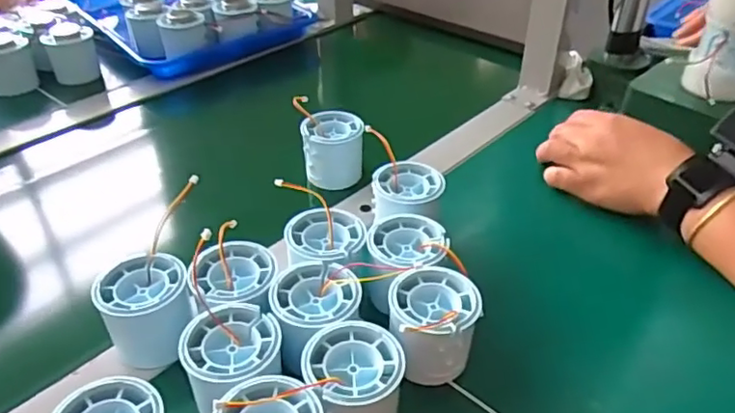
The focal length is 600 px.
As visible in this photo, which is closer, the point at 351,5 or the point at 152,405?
the point at 152,405

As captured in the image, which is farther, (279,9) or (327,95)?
(327,95)

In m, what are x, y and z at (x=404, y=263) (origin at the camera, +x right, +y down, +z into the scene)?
(0.025, 0.038, 0.396)

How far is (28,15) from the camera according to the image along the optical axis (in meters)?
0.736

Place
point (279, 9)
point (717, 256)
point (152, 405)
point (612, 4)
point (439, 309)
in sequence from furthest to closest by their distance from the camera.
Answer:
point (279, 9)
point (612, 4)
point (717, 256)
point (439, 309)
point (152, 405)

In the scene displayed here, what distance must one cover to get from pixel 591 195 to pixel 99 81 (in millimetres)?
579

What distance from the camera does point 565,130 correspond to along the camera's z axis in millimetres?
534

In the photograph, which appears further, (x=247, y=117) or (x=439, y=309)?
(x=247, y=117)

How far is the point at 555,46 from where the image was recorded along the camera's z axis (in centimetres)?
64.2

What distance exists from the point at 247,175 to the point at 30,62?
0.951 feet

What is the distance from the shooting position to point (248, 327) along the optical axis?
1.145 feet

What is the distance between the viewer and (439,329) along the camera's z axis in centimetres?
34.4

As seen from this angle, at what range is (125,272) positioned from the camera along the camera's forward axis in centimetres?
38.0

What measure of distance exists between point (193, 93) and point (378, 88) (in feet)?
0.894

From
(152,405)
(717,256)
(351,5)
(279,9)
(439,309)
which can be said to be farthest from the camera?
(351,5)

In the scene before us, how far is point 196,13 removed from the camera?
71.4 cm

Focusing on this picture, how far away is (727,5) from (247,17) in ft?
1.721

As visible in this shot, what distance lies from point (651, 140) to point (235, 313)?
0.349 metres

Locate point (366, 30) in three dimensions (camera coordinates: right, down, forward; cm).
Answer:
(-0.2, -25.9, 88.0)

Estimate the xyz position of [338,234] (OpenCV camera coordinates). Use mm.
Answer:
(-21, 19, 418)

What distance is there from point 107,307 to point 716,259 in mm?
414

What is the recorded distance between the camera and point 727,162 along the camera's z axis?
0.453 m

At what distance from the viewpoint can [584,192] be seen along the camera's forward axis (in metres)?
0.510
